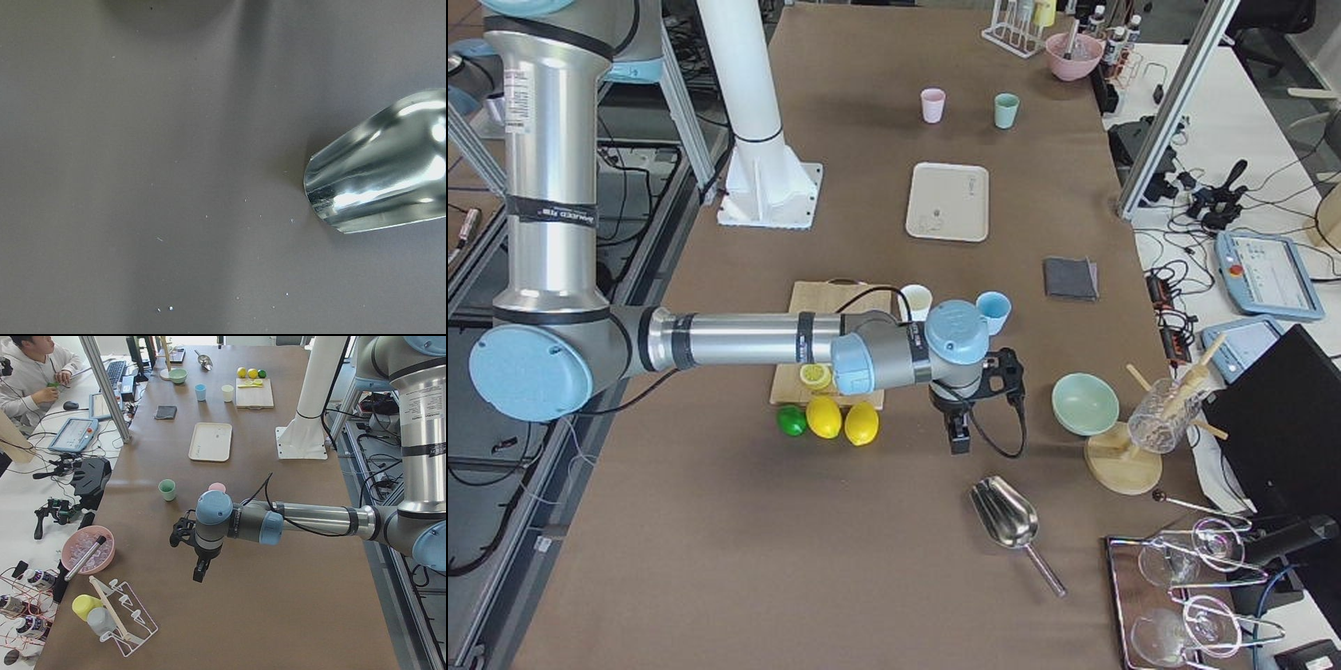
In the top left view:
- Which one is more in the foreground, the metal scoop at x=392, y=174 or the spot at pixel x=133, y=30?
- The metal scoop at x=392, y=174
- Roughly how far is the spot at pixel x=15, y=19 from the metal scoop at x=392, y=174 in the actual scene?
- 0.371m
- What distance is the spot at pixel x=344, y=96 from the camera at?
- 0.328m
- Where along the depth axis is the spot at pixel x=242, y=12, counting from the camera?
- 0.337m
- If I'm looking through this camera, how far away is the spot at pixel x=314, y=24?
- 0.332m
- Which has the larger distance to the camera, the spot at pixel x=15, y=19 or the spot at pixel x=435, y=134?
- The spot at pixel x=15, y=19
